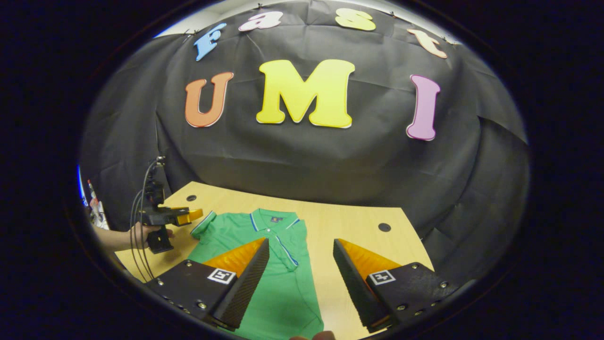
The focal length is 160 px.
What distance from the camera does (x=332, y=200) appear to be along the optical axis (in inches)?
24.56

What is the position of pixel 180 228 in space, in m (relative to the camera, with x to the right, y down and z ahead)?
(-0.423, 0.211, 0.355)

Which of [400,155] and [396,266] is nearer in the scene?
[396,266]

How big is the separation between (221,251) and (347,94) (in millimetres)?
677

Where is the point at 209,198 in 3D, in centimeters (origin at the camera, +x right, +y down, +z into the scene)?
(-40.2, 11.9, 55.5)

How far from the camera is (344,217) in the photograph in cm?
53.5

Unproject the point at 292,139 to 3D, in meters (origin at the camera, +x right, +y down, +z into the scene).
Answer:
(-0.037, -0.141, 0.529)

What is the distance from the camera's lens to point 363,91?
1.376ft

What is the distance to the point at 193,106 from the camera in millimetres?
499

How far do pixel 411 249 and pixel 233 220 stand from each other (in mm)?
623

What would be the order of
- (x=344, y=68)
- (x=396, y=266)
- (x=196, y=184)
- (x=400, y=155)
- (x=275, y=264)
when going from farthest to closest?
(x=196, y=184), (x=400, y=155), (x=344, y=68), (x=275, y=264), (x=396, y=266)

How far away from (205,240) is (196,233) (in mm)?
44

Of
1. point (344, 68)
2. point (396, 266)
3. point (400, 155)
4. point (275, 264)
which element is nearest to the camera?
point (396, 266)

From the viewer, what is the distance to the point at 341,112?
465mm

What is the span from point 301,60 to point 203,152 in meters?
0.61

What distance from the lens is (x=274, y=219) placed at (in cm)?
50.8

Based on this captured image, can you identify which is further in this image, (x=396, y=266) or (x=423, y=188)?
(x=423, y=188)

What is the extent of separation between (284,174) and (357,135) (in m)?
0.32

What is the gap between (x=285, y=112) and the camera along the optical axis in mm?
498

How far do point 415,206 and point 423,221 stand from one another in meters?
0.17

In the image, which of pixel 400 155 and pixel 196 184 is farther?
pixel 196 184

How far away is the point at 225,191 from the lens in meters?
0.63

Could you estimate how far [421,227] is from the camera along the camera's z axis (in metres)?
0.60
